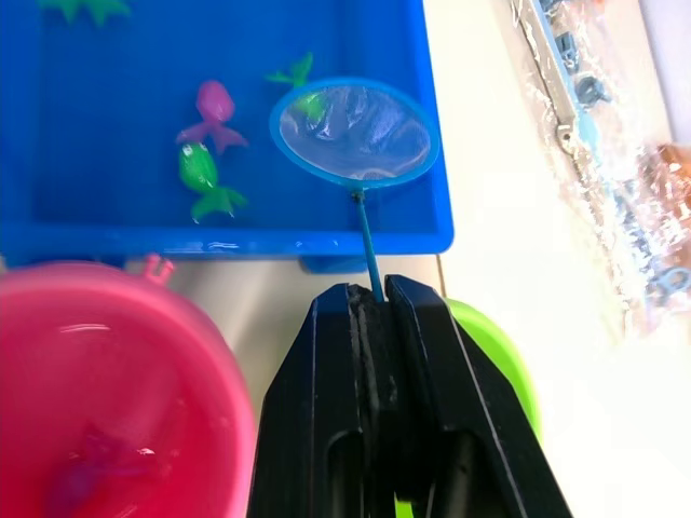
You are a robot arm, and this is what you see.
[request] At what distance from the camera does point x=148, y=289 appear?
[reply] 5.0 in
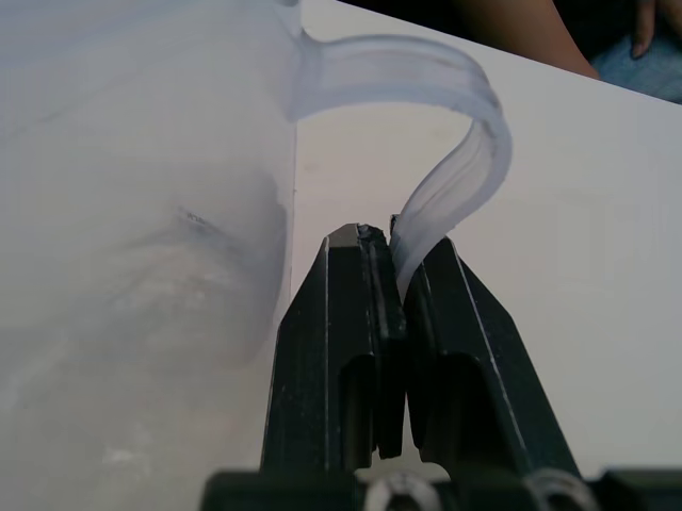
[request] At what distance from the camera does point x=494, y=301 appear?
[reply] 2.4 in
